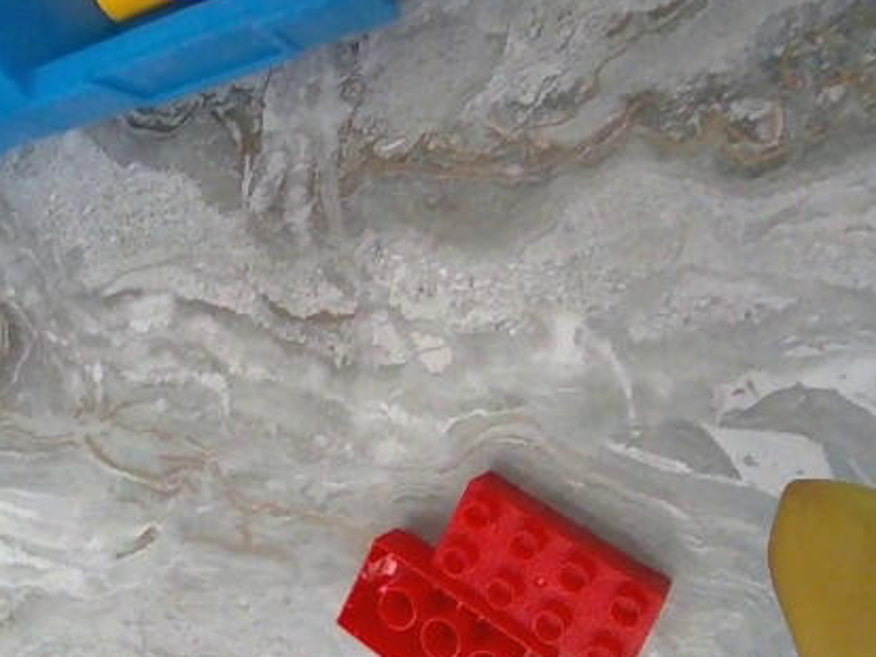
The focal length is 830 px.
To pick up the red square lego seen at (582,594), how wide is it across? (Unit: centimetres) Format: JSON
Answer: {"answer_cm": 3.4}
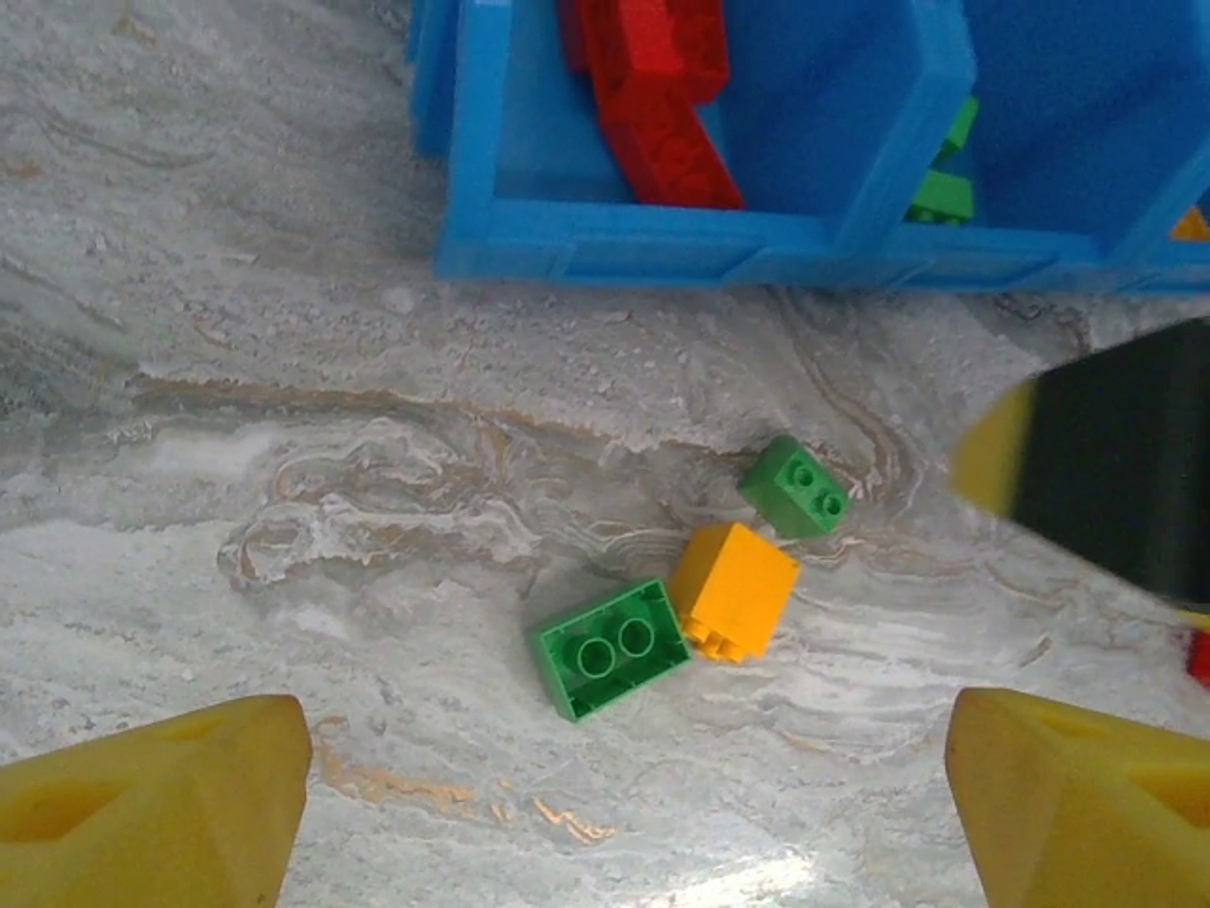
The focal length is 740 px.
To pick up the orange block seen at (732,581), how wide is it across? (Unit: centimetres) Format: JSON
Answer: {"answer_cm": 4.1}
